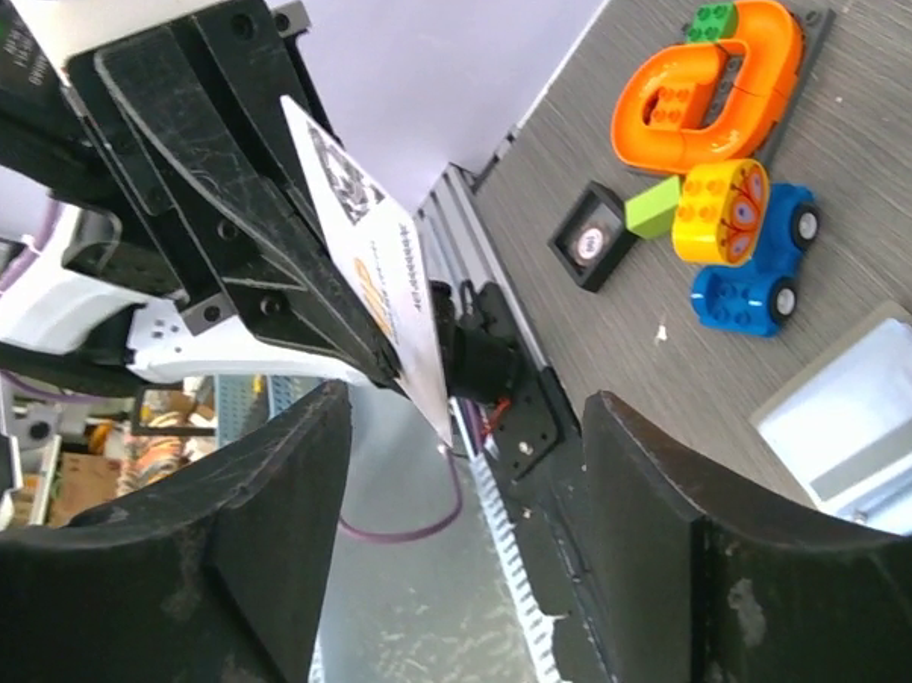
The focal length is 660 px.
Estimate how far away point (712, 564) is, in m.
0.07
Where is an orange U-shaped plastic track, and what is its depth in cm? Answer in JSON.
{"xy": [661, 141], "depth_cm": 48.7}
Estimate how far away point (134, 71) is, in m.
0.18
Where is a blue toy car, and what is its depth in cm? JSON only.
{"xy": [741, 296], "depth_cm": 40.7}
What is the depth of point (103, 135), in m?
0.20
